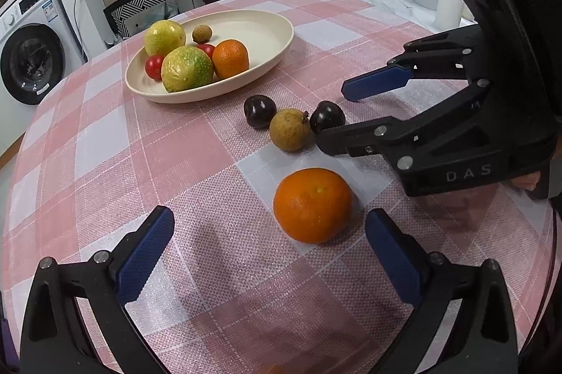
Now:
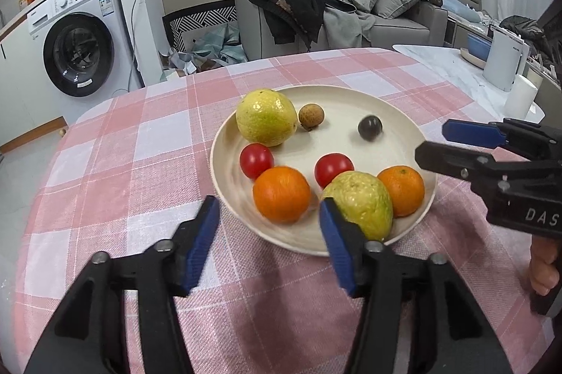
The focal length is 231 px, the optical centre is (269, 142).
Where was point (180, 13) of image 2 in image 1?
[120, 2]
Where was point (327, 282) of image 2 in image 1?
[202, 123]
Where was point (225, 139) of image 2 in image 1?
[140, 61]
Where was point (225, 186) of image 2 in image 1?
[136, 83]
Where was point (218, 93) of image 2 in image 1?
[144, 44]
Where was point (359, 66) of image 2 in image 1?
[261, 0]
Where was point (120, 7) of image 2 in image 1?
[63, 10]
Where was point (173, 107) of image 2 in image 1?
[111, 63]
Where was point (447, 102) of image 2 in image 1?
[341, 8]
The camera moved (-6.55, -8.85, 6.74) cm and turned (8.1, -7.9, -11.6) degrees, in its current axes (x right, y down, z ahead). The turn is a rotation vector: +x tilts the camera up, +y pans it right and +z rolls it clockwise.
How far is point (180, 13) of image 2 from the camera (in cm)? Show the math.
In image 1: (120, 2)
Lens distortion: too large to triangulate
Depth ~ 138.7 cm
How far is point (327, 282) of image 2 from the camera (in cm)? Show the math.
In image 1: (202, 123)
Lens distortion: too large to triangulate
Depth ~ 12.6 cm
